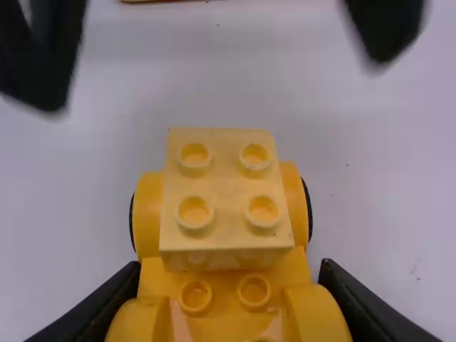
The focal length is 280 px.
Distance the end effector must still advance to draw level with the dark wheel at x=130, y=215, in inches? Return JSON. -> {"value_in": 0.4}
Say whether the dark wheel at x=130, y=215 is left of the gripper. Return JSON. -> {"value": true}
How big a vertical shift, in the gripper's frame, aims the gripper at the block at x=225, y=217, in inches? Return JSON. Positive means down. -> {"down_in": -1.2}
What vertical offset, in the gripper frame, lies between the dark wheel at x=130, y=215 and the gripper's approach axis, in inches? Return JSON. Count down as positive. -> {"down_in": -0.7}
